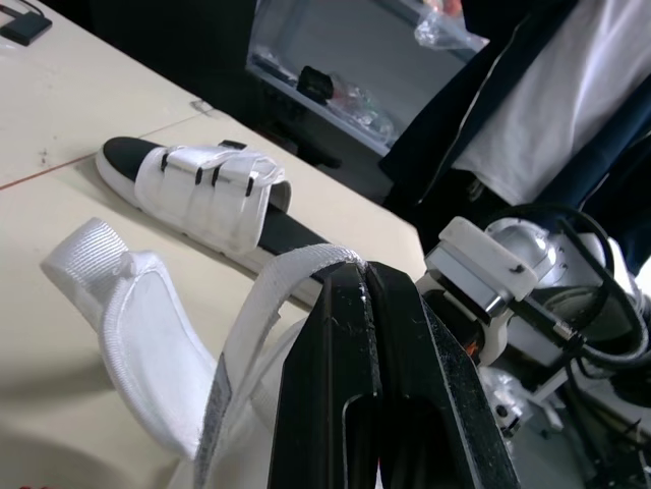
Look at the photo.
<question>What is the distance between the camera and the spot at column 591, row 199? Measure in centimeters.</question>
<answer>I'd estimate 85.6 cm.</answer>
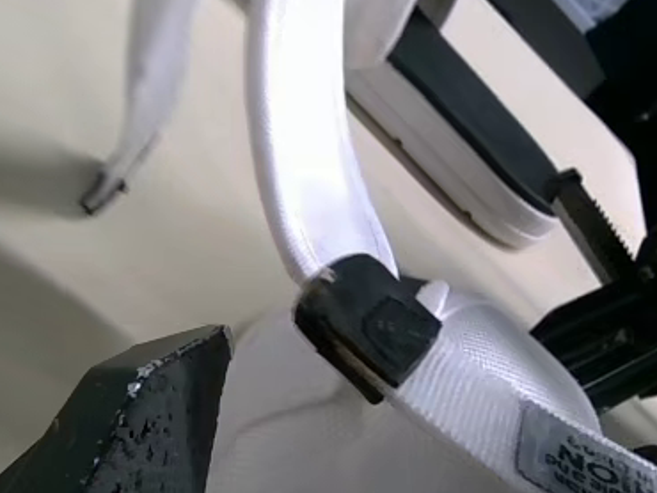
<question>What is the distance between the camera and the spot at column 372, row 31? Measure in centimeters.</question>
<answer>I'd estimate 31.0 cm.</answer>
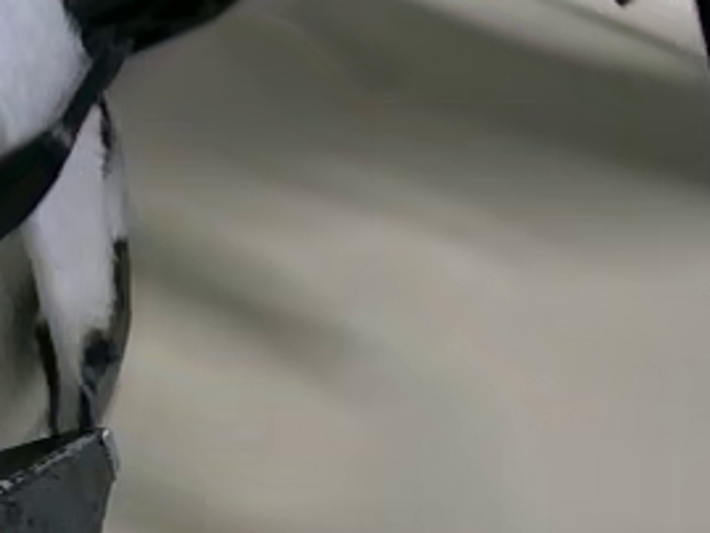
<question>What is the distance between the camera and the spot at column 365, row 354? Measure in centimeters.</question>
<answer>I'd estimate 16.5 cm.</answer>
